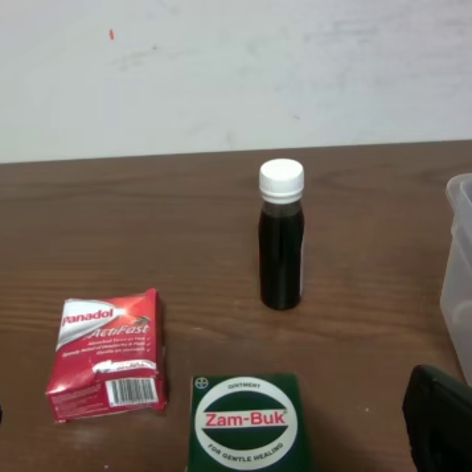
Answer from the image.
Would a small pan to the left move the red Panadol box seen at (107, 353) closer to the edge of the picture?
no
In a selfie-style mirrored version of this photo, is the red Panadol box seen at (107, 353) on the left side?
no
